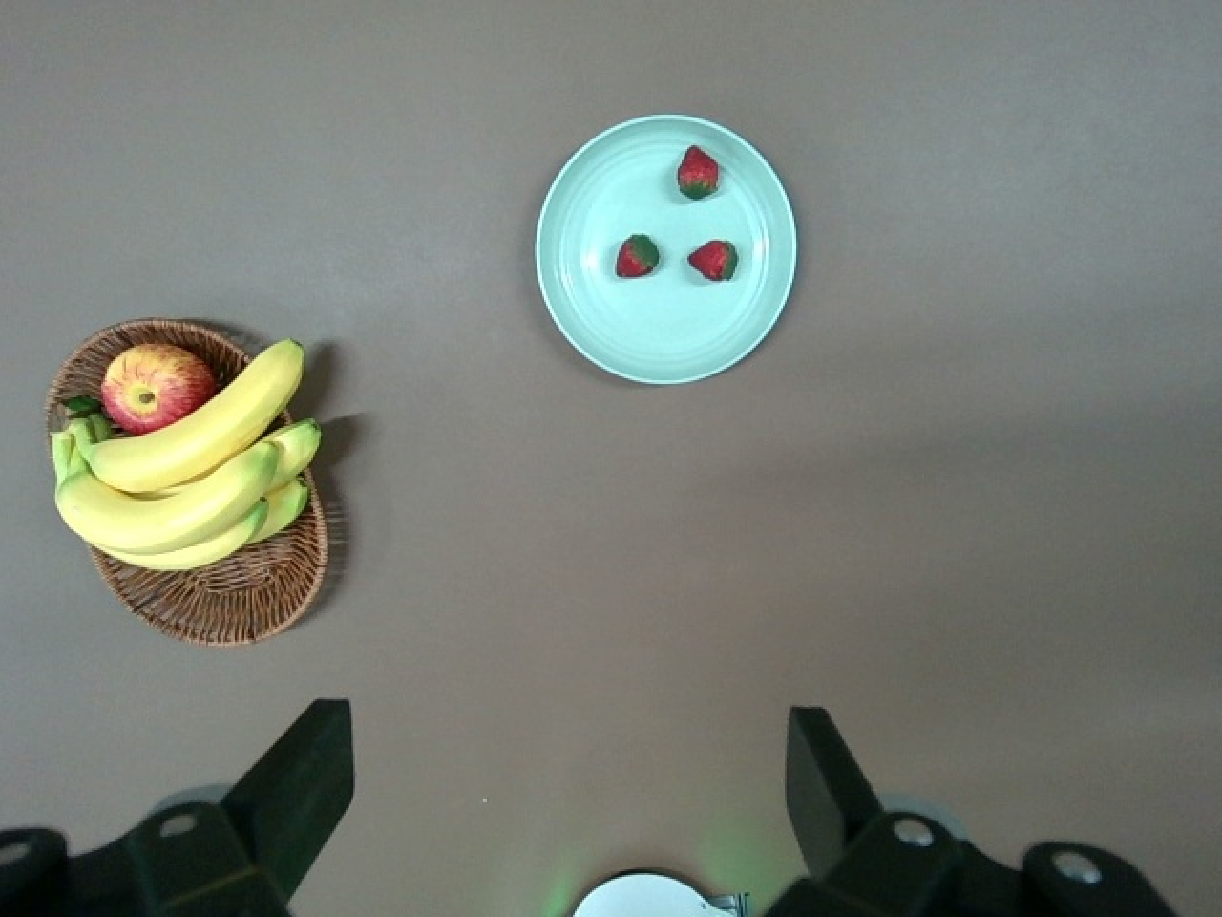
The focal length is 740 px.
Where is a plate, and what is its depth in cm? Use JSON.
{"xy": [673, 325], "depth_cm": 59.1}
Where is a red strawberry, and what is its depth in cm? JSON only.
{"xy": [697, 170], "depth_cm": 54.4}
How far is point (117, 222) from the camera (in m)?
0.582
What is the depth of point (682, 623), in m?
0.656
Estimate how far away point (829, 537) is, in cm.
63.7
